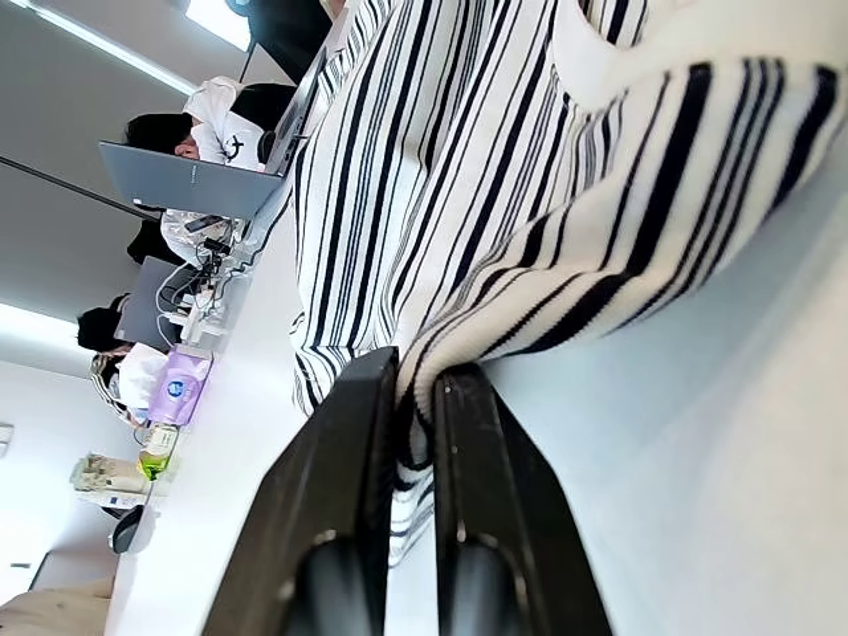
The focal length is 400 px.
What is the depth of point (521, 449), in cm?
6.2
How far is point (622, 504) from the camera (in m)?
0.09
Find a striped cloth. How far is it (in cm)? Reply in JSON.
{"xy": [484, 215], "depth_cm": 14.5}
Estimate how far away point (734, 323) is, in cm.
8.5
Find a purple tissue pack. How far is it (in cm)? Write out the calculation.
Pixel: (187, 370)
Edge pixels: (165, 423), (194, 349)
Span in pixels = √((194 - 165)² + (423 - 349)²) = 79 px
Real span ≈ 15.2 cm
Depth = focal length · real span / span in pixels = 400 · 15.2 / 79 = 77.0 cm
